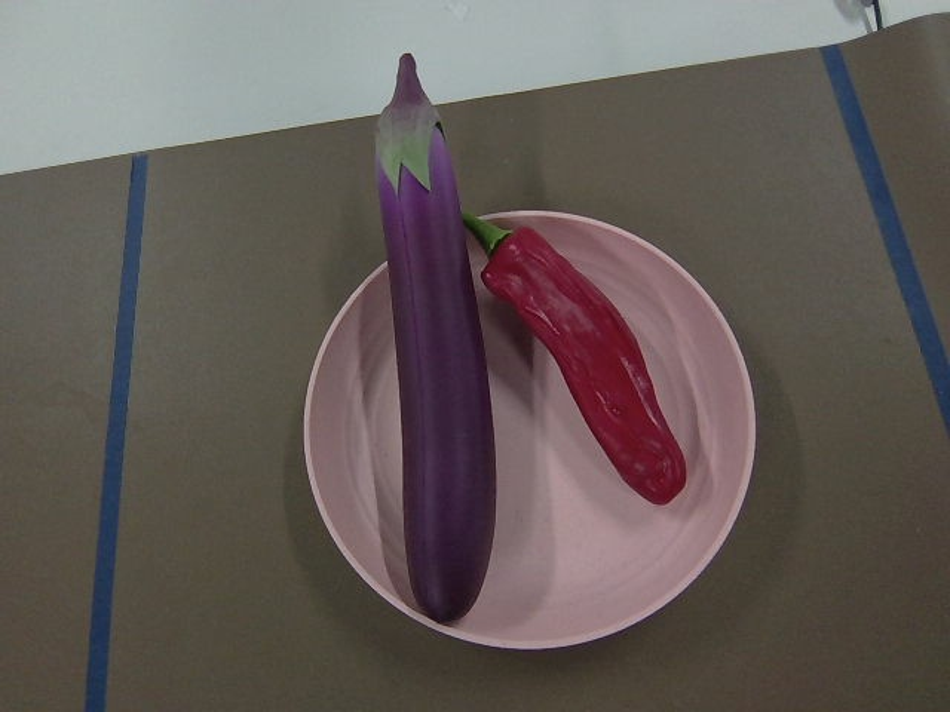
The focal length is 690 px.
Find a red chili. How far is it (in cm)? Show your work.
Location: (591, 344)
Opposite edges: (503, 229), (683, 483)
Size in the image = √((683 − 503)² + (483 − 229)²) = 311 px
Real size ≈ 13.9 cm
Depth = focal length × real size ÷ size in the image = 690 × 13.9 ÷ 311 = 30.8 cm
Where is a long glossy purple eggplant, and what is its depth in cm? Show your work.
Location: (440, 349)
Opposite edges: (417, 78), (459, 616)
Size in the image = √((459 − 417)² + (616 − 78)²) = 540 px
Real size ≈ 24.0 cm
Depth = focal length × real size ÷ size in the image = 690 × 24.0 ÷ 540 = 30.7 cm
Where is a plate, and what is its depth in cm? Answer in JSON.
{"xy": [588, 556], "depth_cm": 30.6}
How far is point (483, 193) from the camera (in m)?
0.378
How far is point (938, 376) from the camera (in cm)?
31.5
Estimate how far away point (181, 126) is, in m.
0.547
